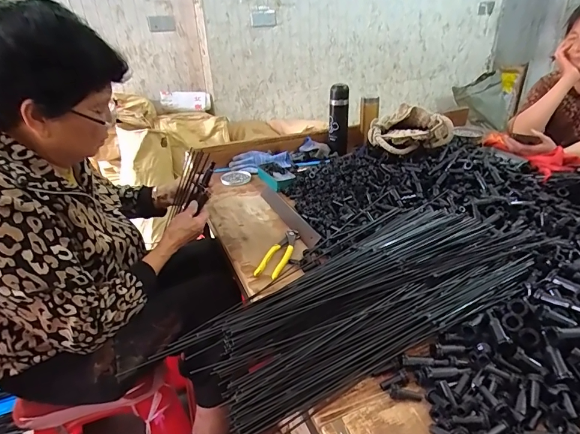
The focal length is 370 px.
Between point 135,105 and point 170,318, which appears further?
point 135,105

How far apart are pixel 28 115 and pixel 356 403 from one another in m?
0.63

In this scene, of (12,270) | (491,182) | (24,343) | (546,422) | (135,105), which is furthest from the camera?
(135,105)

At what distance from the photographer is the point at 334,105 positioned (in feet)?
3.88

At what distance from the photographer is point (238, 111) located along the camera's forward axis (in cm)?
264.1

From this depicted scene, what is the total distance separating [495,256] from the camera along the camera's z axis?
0.64 m

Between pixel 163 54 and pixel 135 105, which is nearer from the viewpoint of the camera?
pixel 135 105

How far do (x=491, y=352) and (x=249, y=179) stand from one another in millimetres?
780

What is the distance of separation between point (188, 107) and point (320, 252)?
202.2 centimetres

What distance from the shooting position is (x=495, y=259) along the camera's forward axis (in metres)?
0.63

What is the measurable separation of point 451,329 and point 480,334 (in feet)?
0.12

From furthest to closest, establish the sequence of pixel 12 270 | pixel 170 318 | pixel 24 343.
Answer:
pixel 170 318
pixel 24 343
pixel 12 270

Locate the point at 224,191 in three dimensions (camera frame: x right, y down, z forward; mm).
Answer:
(-188, -74, 1064)

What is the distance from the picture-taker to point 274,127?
2.61m

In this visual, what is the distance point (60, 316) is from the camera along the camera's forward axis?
0.60m

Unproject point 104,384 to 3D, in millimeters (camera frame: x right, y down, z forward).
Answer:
(-363, 328, 720)

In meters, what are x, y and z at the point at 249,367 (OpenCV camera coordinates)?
(-0.055, 0.205, 0.501)

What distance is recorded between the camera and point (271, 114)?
2.62 m

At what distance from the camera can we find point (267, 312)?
21.91 inches

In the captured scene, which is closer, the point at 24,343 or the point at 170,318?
the point at 24,343

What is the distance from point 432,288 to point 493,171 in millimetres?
480

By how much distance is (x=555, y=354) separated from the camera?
0.48 m

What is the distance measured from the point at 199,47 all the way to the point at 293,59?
698 mm
